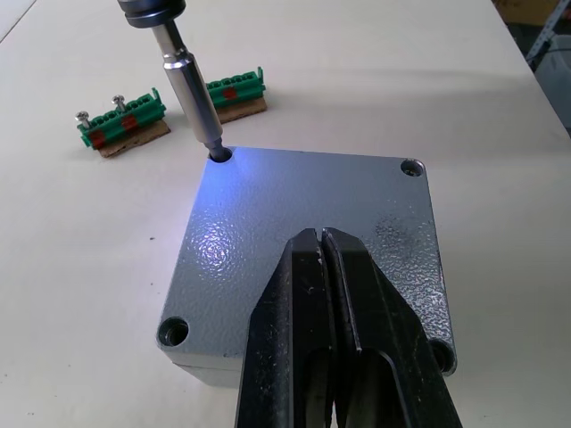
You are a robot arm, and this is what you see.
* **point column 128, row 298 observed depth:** 15.6 cm
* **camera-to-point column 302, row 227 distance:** 10.7 cm
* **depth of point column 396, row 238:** 10.7 cm
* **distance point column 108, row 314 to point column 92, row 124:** 10.9 cm
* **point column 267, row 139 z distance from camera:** 21.1 cm
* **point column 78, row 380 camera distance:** 13.8 cm
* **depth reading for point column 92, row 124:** 19.6 cm
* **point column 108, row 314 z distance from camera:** 15.2 cm
